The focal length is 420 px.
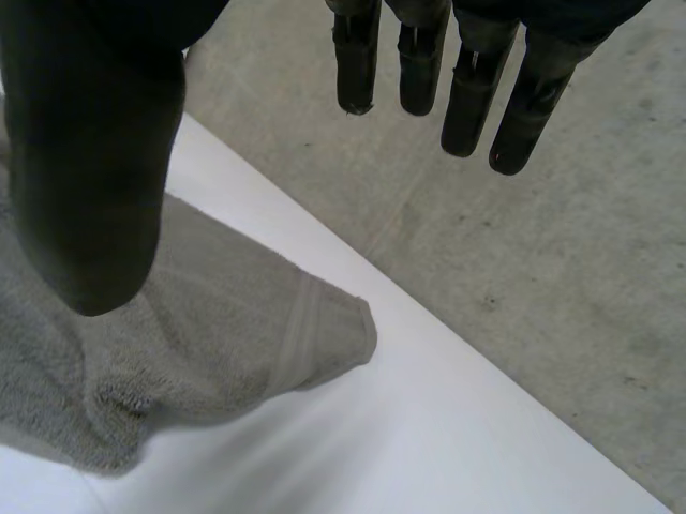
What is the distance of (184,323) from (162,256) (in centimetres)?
9.2

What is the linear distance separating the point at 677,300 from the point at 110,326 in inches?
25.05

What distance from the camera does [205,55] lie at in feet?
2.875

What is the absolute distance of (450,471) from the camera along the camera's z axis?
0.384 meters

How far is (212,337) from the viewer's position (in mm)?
346

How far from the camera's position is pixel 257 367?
0.343 m

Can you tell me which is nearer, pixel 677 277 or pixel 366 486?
pixel 366 486

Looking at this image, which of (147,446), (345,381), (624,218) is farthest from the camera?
(624,218)

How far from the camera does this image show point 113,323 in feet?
0.982

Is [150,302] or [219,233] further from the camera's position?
[219,233]

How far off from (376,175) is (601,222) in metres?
0.340

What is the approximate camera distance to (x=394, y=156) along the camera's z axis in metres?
0.697

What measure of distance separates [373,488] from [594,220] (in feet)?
1.513

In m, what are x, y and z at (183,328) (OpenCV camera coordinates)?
(-0.124, 0.060, 0.336)

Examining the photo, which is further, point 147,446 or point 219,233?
point 219,233

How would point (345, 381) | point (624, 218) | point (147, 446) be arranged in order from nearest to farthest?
point (147, 446) < point (345, 381) < point (624, 218)

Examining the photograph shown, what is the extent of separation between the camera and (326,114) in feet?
2.467

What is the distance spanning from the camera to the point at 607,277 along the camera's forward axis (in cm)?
56.6

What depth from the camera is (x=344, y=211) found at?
0.752 m

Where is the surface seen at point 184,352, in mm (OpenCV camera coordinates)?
(-116, 75, 317)

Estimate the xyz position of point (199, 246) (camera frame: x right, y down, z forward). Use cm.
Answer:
(-15.0, -0.7, 45.5)

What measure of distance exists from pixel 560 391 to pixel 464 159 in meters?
0.369

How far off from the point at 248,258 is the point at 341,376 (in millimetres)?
174
